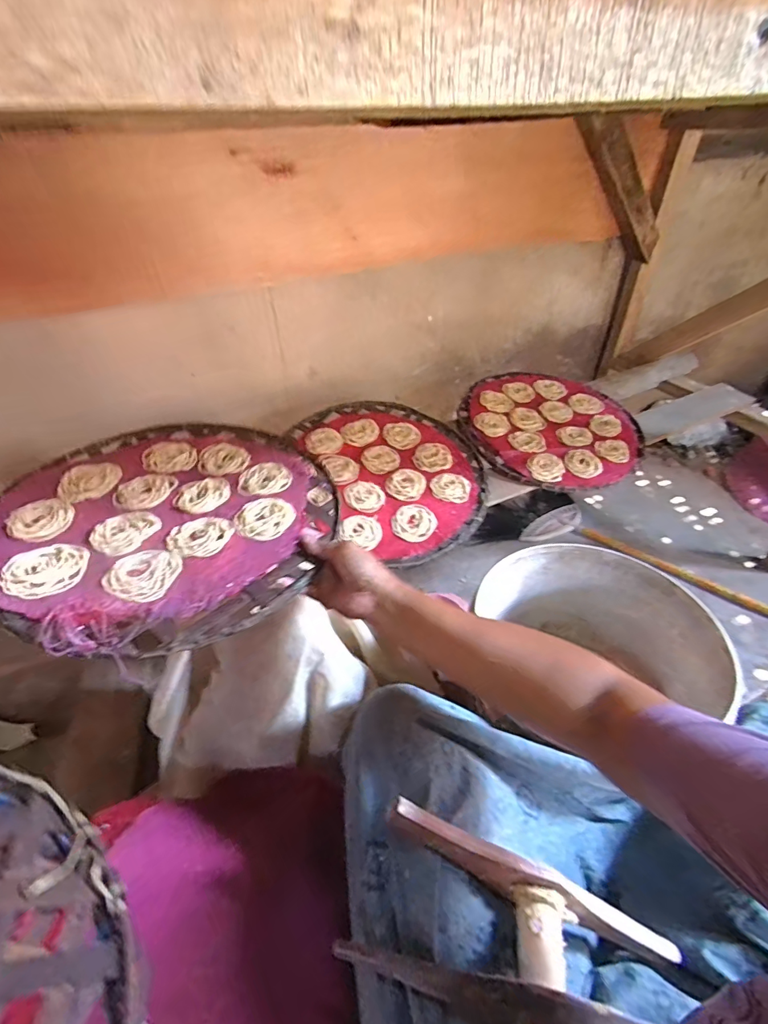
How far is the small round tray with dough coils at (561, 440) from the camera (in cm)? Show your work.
Edge pixels: (457, 411), (642, 454)
Real size ≈ 41.5 cm
Apparent size = sqrt((642 - 457)^2 + (454 - 411)^2) = 190 px
Focal length ≈ 440 px
Distance from the camera = focal length * real size / apparent size = 440 * 41.5 / 190 = 96.1 cm
